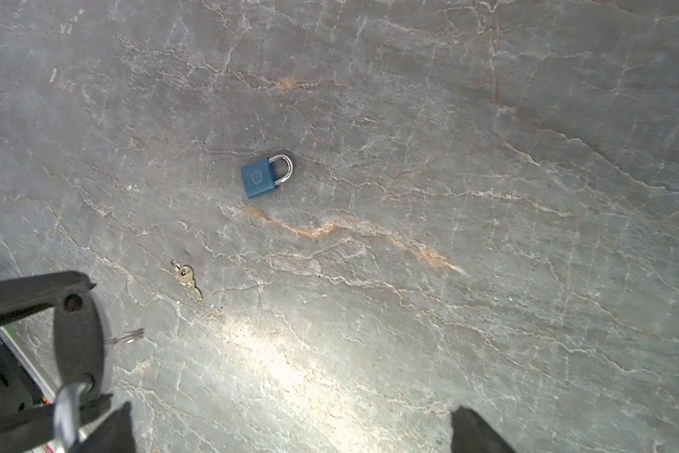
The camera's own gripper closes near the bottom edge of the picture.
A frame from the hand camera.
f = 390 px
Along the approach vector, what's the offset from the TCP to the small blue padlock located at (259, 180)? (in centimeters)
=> 22.3 cm or so.
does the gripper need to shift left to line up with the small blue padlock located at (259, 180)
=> yep
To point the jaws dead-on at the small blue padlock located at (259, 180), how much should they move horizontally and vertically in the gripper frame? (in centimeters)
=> Move 2.2 cm left and 3.3 cm down.
